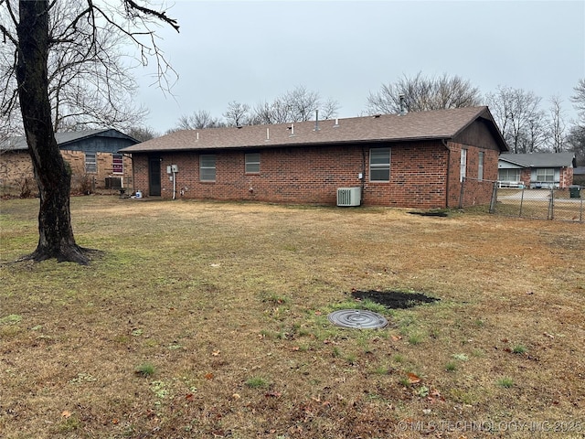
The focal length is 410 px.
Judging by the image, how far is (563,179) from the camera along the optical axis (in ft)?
138

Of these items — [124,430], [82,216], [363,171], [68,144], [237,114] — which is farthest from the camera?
[237,114]

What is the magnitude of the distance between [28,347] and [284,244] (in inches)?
201

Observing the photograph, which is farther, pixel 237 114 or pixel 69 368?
pixel 237 114

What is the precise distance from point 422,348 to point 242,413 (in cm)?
160

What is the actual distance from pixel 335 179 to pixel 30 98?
12.2m

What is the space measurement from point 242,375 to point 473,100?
149ft

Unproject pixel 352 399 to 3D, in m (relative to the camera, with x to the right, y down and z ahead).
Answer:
(0.37, 1.11, 2.57)

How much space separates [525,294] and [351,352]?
2769 millimetres

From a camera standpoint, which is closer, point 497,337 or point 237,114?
point 497,337

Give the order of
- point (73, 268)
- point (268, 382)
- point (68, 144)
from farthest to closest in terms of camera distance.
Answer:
point (68, 144) > point (73, 268) > point (268, 382)

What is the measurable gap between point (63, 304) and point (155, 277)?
127 cm

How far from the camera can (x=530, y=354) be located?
321cm

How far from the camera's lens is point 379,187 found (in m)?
15.7

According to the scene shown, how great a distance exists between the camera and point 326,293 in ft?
15.8

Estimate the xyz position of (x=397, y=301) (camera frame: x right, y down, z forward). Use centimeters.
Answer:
(115, 90, 455)

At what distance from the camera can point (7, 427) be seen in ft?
7.29

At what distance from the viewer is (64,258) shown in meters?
5.89

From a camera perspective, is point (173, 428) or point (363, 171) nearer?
point (173, 428)

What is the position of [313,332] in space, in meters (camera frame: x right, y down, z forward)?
(0.19, 0.98, 3.62)

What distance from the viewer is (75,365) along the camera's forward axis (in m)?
2.95

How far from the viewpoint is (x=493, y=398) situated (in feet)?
8.50

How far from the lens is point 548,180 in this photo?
4253 cm
